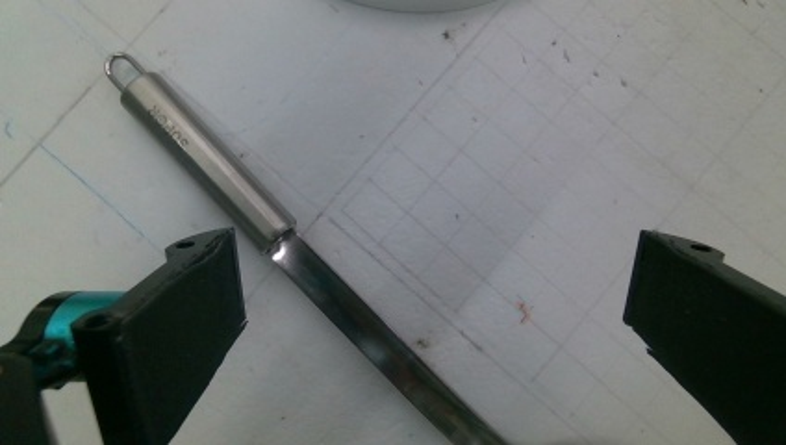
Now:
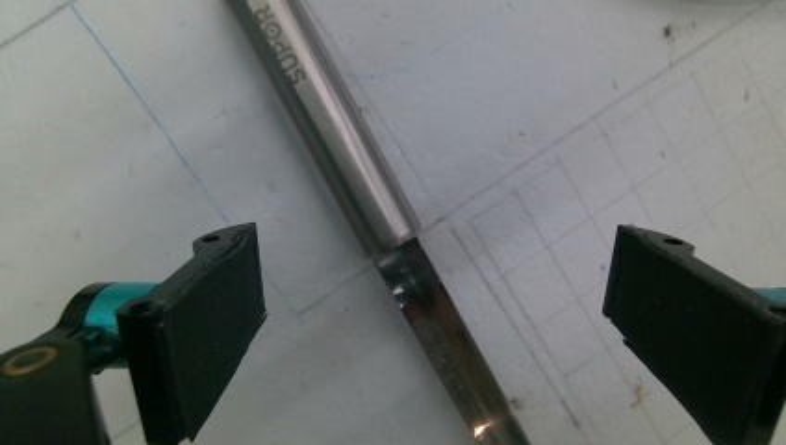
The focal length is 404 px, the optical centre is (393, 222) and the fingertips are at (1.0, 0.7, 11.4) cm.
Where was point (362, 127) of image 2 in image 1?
[238, 164]
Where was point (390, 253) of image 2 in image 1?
[275, 244]
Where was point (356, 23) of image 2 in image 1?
[224, 98]
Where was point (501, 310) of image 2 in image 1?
[387, 271]
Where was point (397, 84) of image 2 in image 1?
[263, 130]
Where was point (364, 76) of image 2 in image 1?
[239, 132]
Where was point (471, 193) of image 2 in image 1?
[337, 190]
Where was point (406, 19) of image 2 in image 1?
[258, 86]
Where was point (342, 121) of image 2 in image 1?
[221, 164]
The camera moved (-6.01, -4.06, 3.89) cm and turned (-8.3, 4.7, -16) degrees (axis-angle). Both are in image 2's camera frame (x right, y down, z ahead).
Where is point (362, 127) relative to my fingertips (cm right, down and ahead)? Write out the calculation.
In image 1: (238, 164)
Lens distortion: small
With the camera's turn undone = (238, 164) rotated by (8.3, -4.7, 16) degrees = (224, 51)
Shift in x = 224 − 362 = -138 px
Pixels from centre = 224 − 393 = -169 px
Depth = (focal length × move right − pixels from centre × move ahead) / shift = (404 × (-6.01) − (-169) × 3.89) / (-138) = (-2428.04 − (-657.41)) / (-138) = -1770.63 / (-138) = 12.8 cm
Right of the camera = (x − centre x) × depth / focal length = (362 − 393) × 12.8 / 404 = -1.0 cm
Down from the camera = (y − centre y) × depth / focal length = (127 − 222) × 12.8 / 404 = -3.0 cm
From the fingertips = (right, down, depth) − fingertips = (-1.0, -3.0, 12.8) − (1.0, 0.7, 11.4) = (-2.0, -3.7, 1.4) cm
Between the fingers? no
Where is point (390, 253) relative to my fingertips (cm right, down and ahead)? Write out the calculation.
In image 1: (275, 244)
Lens distortion: small
With the camera's turn undone = (275, 244) rotated by (8.3, -4.7, 16) degrees = (244, 146)
Shift in x = 244 − 390 = -146 px
Pixels from centre = 244 − 393 = -149 px
Depth = (focal length × move right − pixels from centre × move ahead) / shift = (404 × (-6.01) − (-149) × 3.89) / (-146) = (-2428.04 − (-579.61)) / (-146) = -1848.43 / (-146) = 12.7 cm
Right of the camera = (x − centre x) × depth / focal length = (390 − 393) × 12.7 / 404 = -0.1 cm
Down from the camera = (y − centre y) × depth / focal length = (253 − 222) × 12.7 / 404 = 1.0 cm
From the fingertips = (right, down, depth) − fingertips = (-0.1, 1.0, 12.7) − (1.0, 0.7, 11.4) = (-1.1, 0.3, 1.3) cm
Between the fingers? maybe
